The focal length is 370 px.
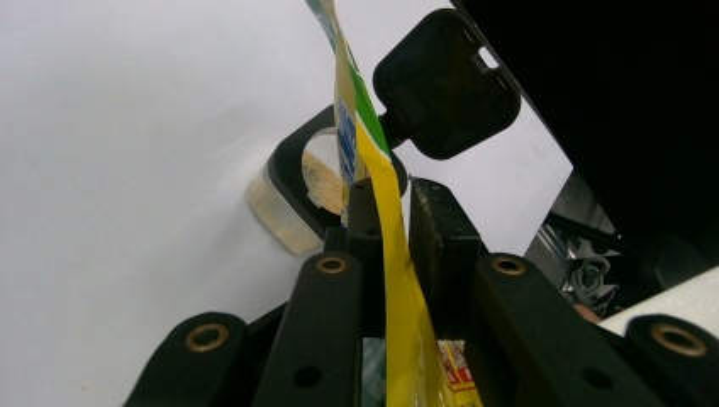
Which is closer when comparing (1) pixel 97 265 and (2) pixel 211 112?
(1) pixel 97 265

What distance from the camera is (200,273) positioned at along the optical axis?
24.8 centimetres

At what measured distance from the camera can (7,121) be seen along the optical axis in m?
0.22

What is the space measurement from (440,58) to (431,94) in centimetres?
2.1

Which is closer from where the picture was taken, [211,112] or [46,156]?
[46,156]

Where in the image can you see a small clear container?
(299, 195)

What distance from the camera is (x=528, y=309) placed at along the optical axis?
0.06m

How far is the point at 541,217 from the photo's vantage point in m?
0.42

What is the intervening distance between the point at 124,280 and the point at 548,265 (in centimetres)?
149.2

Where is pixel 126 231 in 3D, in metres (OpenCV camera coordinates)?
(-0.148, 0.018, 0.233)

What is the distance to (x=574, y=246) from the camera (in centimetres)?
147.1

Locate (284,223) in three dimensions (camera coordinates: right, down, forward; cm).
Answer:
(-5.2, 1.3, 25.1)

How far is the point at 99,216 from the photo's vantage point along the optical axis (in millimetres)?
228

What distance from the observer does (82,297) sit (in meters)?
0.21

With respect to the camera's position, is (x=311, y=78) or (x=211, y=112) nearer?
(x=211, y=112)

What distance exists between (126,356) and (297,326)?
218 millimetres

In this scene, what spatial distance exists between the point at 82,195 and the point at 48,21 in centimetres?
11.9

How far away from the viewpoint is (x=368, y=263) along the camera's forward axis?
0.277 feet
